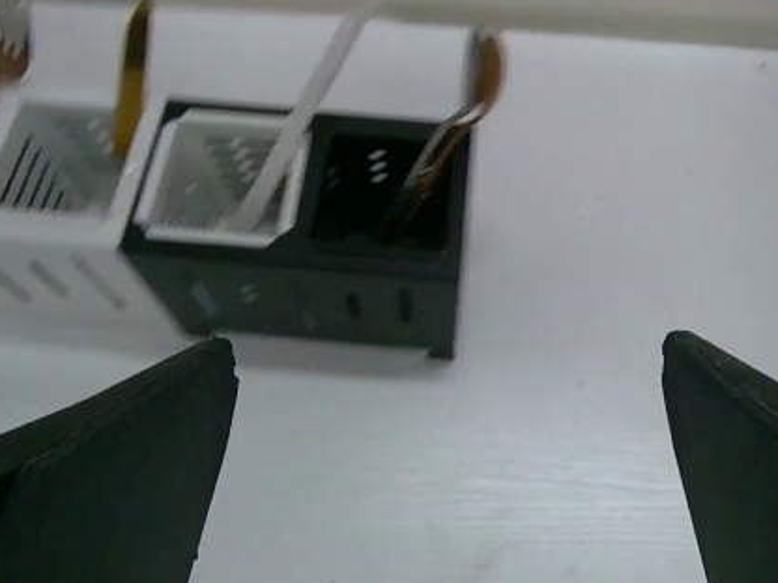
Estimate how far the white stick @ x=309, y=111 sits to the left or right of the gripper tips. Measure in cm.

left by 8.5 cm

how far do the fingers have to go forward to get to the copper spoon @ x=479, y=81
Measure in cm.

~24.7 cm

Sideways distance, fingertips to the copper spoon @ x=479, y=81, in cm?

right by 1.0 cm

How far is it, along the gripper's heading, from the fingertips to the white stick @ x=309, y=111, in cm?

~24.7 cm

